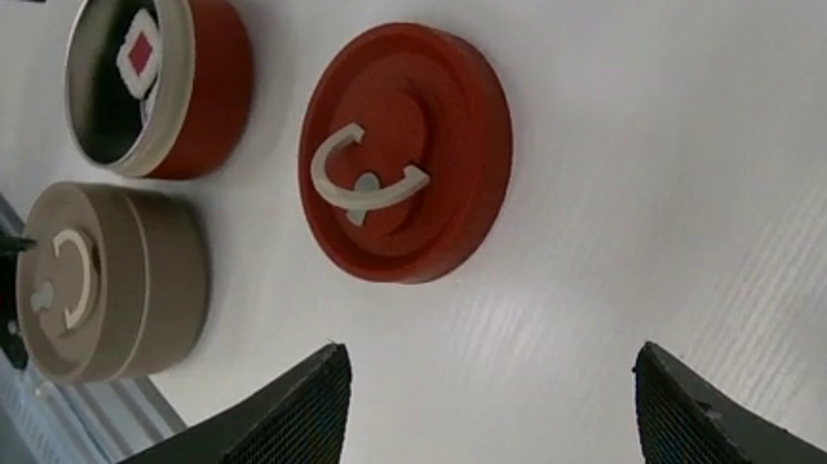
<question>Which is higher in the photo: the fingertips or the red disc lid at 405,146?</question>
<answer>the red disc lid at 405,146</answer>
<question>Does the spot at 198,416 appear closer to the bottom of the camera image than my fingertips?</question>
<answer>yes</answer>
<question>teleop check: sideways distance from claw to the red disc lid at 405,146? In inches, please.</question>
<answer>left 1.5 inches</answer>
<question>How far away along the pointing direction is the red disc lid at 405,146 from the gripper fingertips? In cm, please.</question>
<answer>roughly 16.5 centimeters</answer>
